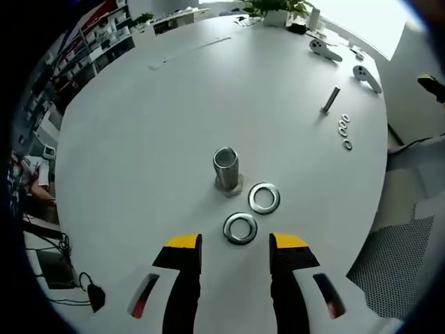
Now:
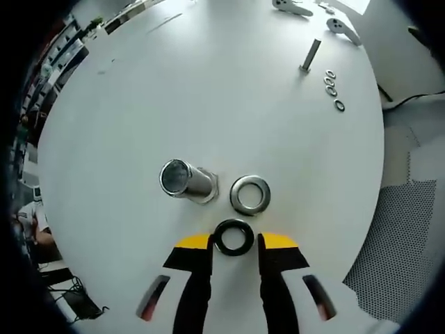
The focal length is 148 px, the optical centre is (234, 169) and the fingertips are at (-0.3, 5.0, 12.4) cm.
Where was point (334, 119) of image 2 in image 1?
[341, 155]
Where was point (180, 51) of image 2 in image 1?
[224, 72]
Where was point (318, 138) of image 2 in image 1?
[325, 167]
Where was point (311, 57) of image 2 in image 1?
[331, 102]
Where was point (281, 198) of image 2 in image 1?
[290, 206]
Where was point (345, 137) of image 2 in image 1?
[348, 171]
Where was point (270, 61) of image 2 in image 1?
[297, 99]
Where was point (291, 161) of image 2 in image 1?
[301, 179]
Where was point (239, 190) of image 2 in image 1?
[256, 192]
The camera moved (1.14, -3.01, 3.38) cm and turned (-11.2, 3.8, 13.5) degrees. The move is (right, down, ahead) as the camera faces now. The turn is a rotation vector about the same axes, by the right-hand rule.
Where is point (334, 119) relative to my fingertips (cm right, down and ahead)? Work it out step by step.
Match in image 1: (341, 155)
Lens distortion: too large to triangulate
Depth by eye ≈ 14.6 cm
Right of the camera ≈ 12.5 cm
Down from the camera ≈ -6.3 cm
Offset = (right, down, depth) − fingertips = (12.5, -6.3, 14.6) − (-0.3, 5.0, 12.4) = (12.8, -11.3, 2.2) cm
Between the fingers? no
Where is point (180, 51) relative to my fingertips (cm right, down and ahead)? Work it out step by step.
Match in image 1: (224, 72)
Lens distortion: too large to triangulate
Depth by eye ≈ 17.5 cm
Right of the camera ≈ -9.0 cm
Down from the camera ≈ -19.8 cm
Offset = (right, down, depth) − fingertips = (-9.0, -19.8, 17.5) − (-0.3, 5.0, 12.4) = (-8.7, -24.8, 5.1) cm
Between the fingers? no
